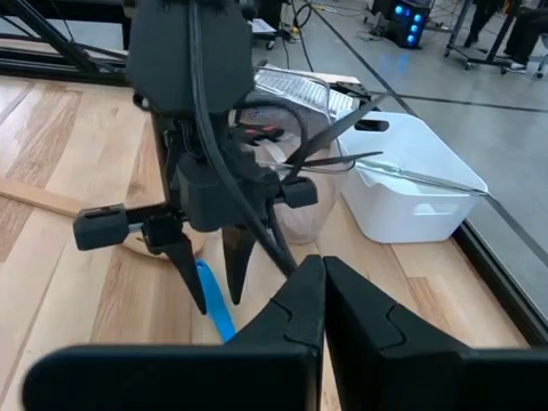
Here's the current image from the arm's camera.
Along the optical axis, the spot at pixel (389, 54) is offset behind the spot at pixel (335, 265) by 4239 mm.
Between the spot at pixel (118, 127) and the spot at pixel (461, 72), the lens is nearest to the spot at pixel (118, 127).
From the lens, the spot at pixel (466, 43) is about 4695 mm away.
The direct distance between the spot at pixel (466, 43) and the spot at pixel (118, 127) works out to 5344 mm.
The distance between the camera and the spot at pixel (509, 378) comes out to 34 mm.
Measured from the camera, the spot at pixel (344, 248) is 424 mm away.
